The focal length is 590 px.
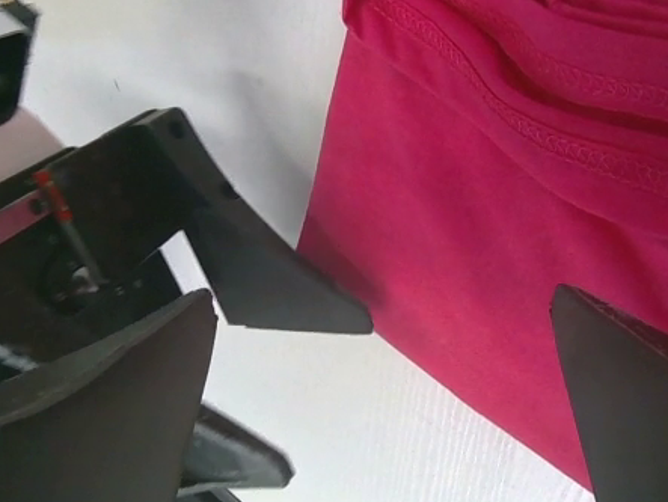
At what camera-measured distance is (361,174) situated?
24.5 centimetres

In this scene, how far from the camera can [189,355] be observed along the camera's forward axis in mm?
134

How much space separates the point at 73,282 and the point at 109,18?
20.4 centimetres

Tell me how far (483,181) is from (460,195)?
11mm

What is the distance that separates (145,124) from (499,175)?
140mm

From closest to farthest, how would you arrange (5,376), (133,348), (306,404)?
1. (133,348)
2. (5,376)
3. (306,404)

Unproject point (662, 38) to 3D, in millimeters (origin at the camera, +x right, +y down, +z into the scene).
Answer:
(84, -55, 142)

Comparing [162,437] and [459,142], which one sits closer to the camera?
[162,437]

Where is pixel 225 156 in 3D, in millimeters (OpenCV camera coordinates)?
(-58, -51, 321)

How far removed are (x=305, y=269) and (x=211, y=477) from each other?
8.6 cm

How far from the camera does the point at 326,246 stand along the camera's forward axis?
268 mm

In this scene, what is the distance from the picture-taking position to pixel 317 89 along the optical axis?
0.853ft

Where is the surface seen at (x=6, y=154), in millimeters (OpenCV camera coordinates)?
(-112, -33, 211)

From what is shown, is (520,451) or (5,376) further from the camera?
(520,451)

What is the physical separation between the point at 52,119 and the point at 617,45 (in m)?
0.42

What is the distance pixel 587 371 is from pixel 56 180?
0.18 metres

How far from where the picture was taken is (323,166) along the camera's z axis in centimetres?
25.7

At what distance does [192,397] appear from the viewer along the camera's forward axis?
0.14 meters

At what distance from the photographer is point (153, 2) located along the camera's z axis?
0.32 meters

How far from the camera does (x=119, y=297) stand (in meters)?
0.24

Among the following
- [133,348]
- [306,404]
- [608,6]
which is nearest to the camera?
[133,348]

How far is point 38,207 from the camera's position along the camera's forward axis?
21.3 cm

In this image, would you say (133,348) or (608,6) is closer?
(133,348)
